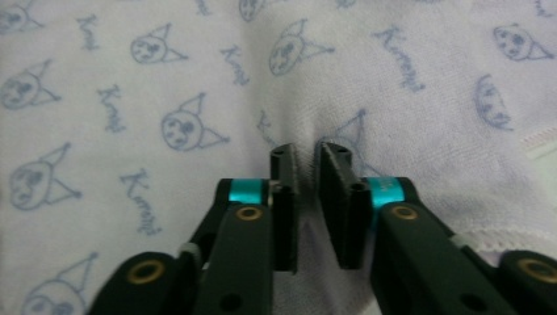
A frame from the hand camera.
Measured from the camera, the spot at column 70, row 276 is 119 mm away.
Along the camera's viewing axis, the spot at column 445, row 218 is 95 mm out.
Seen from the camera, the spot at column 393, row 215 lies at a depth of 67 mm.
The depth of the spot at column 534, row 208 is 93 mm.
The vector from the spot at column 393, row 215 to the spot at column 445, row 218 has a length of 41 mm.
